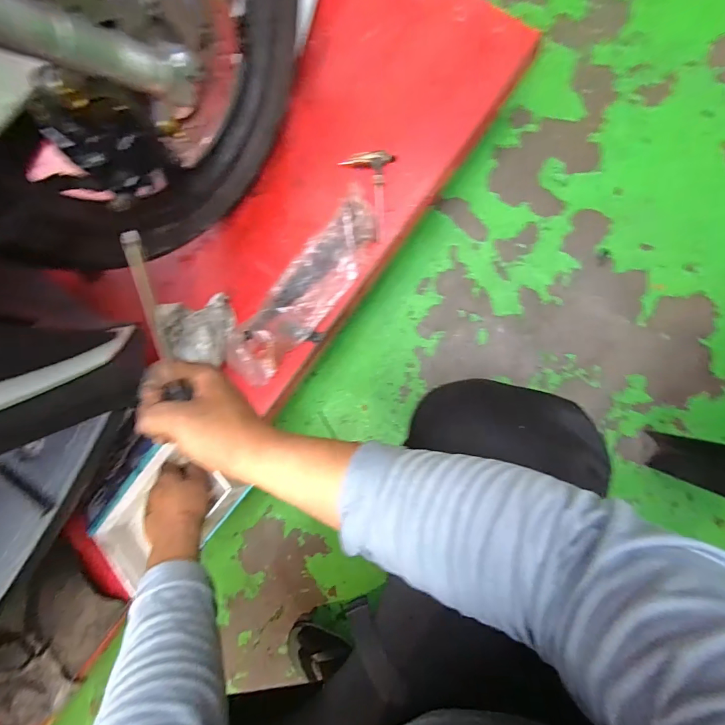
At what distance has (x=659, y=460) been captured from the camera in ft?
1.899

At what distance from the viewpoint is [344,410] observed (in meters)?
0.706

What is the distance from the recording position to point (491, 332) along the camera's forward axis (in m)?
0.656

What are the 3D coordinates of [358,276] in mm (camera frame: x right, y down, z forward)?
(-6, -121, 552)

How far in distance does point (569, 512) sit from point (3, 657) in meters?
0.920

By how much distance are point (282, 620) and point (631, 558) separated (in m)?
0.714

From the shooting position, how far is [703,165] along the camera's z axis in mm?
618

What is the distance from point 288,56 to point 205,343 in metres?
0.402

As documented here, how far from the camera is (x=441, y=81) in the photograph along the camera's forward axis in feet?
1.792

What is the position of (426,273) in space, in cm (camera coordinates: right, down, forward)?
(11.2, -15.5, 68.7)

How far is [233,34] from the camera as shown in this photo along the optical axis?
412mm

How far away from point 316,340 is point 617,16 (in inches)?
28.01

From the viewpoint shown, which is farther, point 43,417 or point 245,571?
point 245,571

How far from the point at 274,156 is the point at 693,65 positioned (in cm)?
67.5

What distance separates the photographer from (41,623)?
64.8 cm

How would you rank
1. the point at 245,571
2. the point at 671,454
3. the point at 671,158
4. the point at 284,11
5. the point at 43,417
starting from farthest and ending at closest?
1. the point at 245,571
2. the point at 671,158
3. the point at 671,454
4. the point at 284,11
5. the point at 43,417

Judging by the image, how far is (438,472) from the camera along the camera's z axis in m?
0.279

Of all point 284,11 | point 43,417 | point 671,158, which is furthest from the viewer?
point 671,158

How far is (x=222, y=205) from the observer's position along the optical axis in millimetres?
561

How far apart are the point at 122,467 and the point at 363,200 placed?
0.506 m

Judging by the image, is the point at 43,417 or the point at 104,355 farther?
the point at 104,355

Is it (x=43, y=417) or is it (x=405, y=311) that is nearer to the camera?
(x=43, y=417)

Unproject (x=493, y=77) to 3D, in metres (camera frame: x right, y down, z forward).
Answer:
(0.175, -0.380, 0.526)
